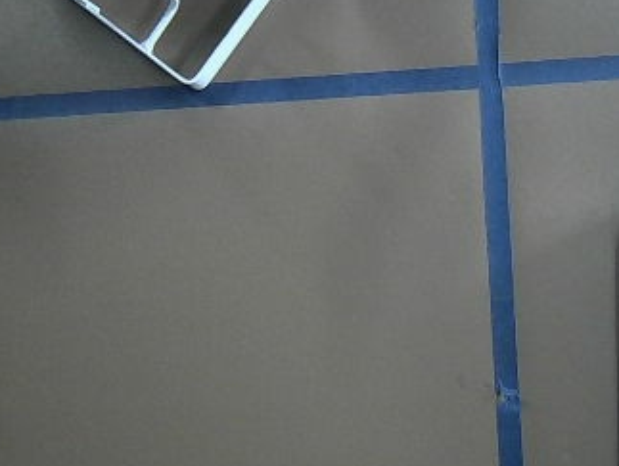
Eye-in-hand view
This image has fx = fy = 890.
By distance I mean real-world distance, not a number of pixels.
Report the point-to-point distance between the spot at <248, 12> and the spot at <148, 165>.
Approx. 77 millimetres

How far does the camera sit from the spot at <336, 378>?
Approx. 373 millimetres

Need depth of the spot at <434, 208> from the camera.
Approx. 370 millimetres

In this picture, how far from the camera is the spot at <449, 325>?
Approx. 367 millimetres

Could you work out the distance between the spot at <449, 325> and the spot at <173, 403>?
Approx. 122 millimetres

